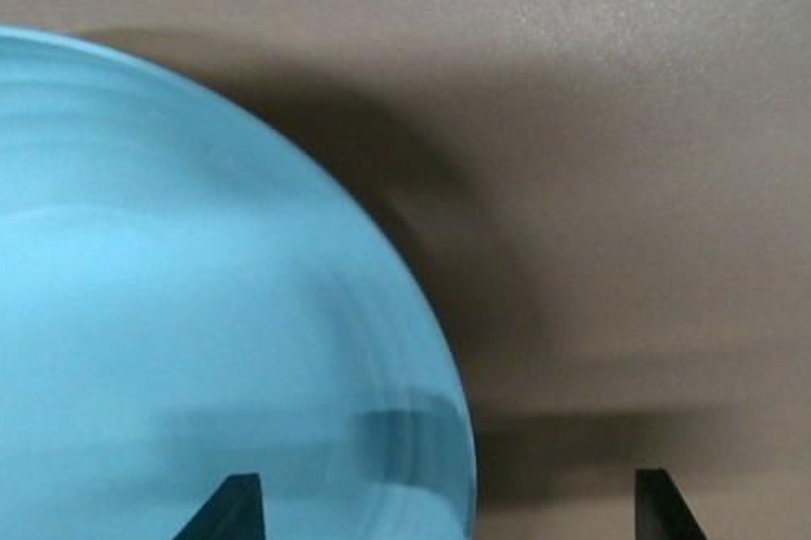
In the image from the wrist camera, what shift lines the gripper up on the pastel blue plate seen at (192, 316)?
Left 2.6 inches / up 1.7 inches.

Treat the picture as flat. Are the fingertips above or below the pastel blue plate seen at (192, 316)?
Below.

